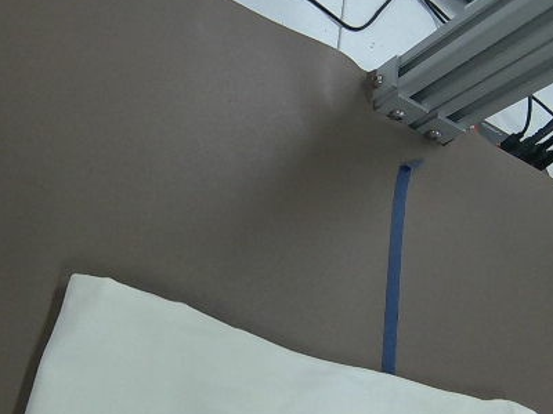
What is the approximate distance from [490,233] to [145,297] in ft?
0.861

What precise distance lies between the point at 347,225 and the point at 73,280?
0.559 feet

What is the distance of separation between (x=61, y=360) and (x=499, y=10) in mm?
282

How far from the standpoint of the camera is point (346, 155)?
0.405 meters

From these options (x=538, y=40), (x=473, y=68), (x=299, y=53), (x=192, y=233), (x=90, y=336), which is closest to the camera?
(x=90, y=336)

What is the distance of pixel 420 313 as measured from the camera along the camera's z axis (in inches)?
15.60

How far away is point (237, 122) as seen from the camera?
1.203 feet

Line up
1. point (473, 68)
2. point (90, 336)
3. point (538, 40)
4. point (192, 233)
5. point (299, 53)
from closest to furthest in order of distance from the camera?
point (90, 336)
point (192, 233)
point (538, 40)
point (473, 68)
point (299, 53)

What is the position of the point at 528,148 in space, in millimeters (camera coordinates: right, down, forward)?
(228, -53, 599)

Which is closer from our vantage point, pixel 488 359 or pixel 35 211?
pixel 35 211

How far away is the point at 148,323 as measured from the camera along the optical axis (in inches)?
11.69

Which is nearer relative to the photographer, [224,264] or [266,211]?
[224,264]

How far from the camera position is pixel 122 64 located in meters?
0.337

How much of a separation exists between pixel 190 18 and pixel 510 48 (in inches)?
7.10

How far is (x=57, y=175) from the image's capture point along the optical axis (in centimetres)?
29.6

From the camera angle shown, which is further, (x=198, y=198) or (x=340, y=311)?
(x=340, y=311)

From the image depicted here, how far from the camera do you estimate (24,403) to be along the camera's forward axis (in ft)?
0.843

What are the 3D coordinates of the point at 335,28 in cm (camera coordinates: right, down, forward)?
(5.5, -16.8, 60.6)

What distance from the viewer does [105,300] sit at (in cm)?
28.9

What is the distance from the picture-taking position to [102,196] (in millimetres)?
306

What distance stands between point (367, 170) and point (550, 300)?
0.174 meters

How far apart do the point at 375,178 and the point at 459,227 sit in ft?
0.244

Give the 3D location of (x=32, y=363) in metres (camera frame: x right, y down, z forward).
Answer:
(-0.102, 0.066, 0.264)
